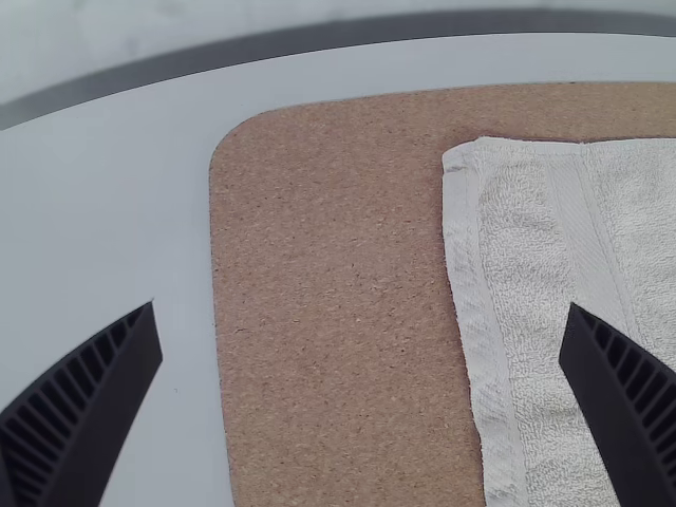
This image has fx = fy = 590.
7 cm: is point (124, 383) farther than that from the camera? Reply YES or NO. YES
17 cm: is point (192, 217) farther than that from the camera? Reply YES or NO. YES
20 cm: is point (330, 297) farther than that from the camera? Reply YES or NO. YES
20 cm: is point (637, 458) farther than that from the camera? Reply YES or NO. NO
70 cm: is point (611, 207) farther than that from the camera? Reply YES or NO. NO
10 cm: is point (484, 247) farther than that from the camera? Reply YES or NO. YES
